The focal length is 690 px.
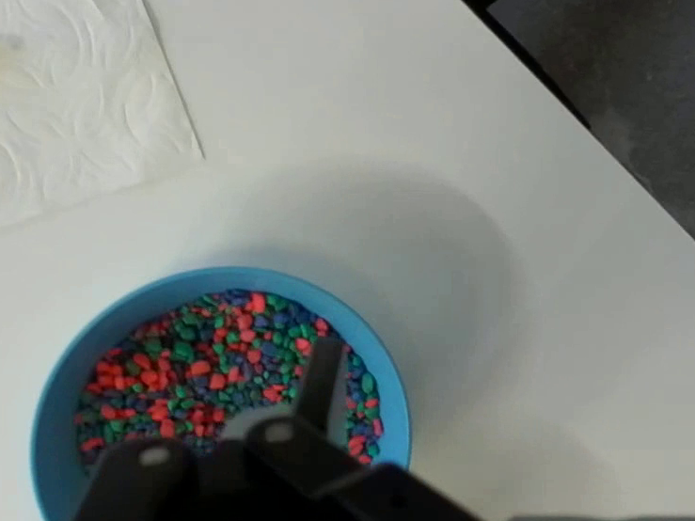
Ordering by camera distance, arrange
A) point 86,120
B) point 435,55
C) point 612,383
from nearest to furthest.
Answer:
point 86,120, point 435,55, point 612,383

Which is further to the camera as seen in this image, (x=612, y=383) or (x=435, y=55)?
(x=612, y=383)

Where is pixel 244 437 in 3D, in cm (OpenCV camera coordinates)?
(-1.7, 3.0, 11.5)

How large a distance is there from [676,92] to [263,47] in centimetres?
102.8

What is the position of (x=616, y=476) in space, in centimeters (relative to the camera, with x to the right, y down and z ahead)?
(17.5, 14.0, 43.1)

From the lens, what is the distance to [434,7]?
1.293 feet

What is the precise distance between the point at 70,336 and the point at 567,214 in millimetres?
291

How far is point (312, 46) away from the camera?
0.39m

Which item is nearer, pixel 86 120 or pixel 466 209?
pixel 86 120

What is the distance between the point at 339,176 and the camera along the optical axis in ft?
1.28

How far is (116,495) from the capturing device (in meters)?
0.10

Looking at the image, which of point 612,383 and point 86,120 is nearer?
point 86,120

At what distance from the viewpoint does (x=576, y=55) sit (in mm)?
1155

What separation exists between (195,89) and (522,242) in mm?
204

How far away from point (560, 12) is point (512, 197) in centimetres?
87.1

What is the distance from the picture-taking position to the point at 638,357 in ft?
1.40

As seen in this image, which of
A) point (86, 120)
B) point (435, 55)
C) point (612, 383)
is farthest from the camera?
point (612, 383)

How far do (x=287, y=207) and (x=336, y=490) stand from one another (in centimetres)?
30.4

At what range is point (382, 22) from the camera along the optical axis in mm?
390

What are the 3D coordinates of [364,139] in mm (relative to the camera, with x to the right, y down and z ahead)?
(10, -68, 392)

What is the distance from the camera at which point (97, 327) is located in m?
0.32

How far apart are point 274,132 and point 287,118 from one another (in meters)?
0.01

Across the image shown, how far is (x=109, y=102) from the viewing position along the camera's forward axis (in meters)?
0.37
